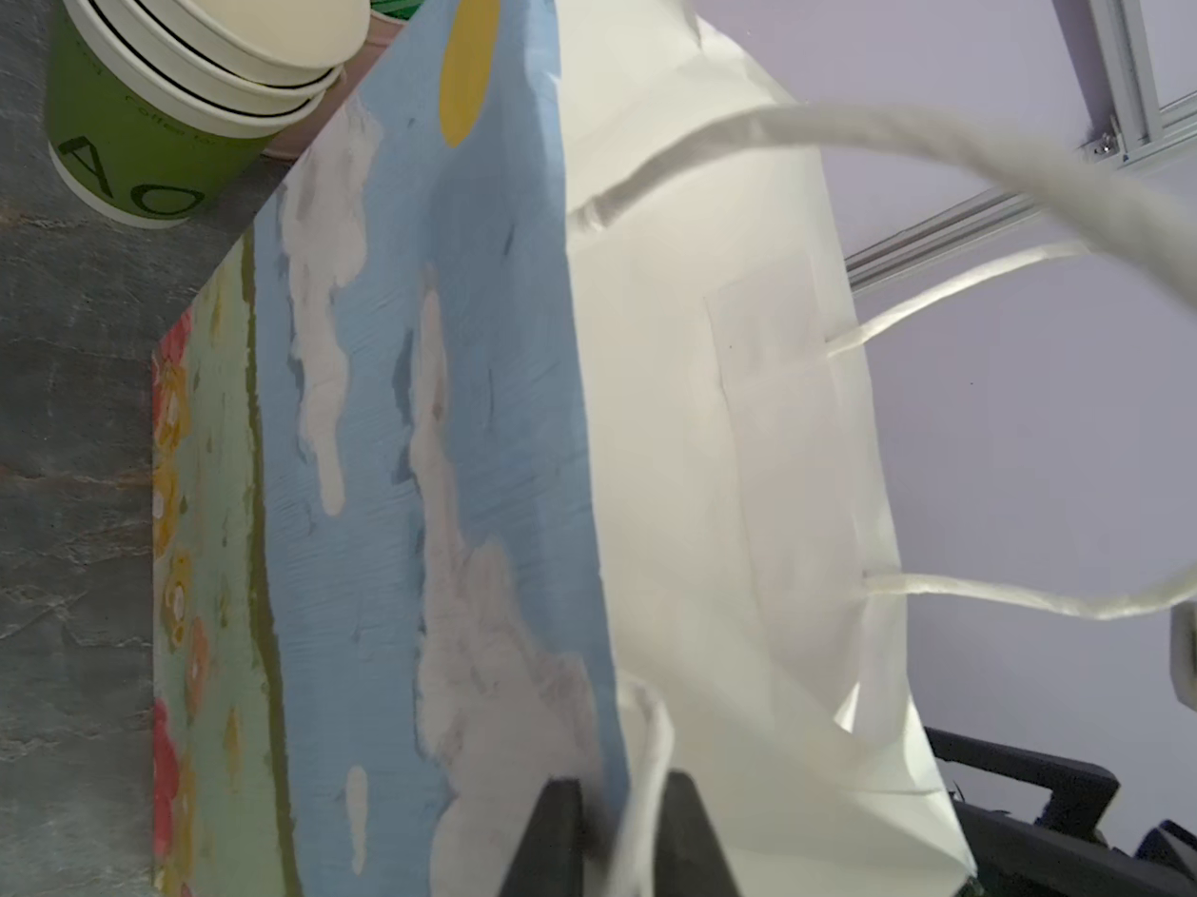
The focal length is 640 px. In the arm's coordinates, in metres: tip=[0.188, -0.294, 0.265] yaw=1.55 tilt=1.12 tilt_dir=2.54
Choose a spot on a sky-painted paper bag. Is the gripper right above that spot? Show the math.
Sky-painted paper bag: at (430, 605)
Where the gripper would land: (465, 809)
Gap right in the image ≈ -0.006 m
Gap up in the image ≈ 0.033 m
Image right, in the arm's axes = (cos(yaw), sin(yaw)) = (cos(1.55), sin(1.55)) = (0.021, 1.000)
Image up, in the arm's axes = (-sin(yaw), cos(yaw)) = (-1.000, 0.021)
Move = gap right × image right + gap up × image up = -0.006 × (0.021, 1.000) + 0.033 × (-1.000, 0.021) = (-0.033, -0.005) m
New position = tip + move = (0.188, -0.294) + (-0.033, -0.005) = (0.155, -0.299) m
Distance to move = √((-0.033)² + (-0.005)²) = 0.033 m
Lined up (within 0.02 m)? 0.033 ≥ 0.02, so no
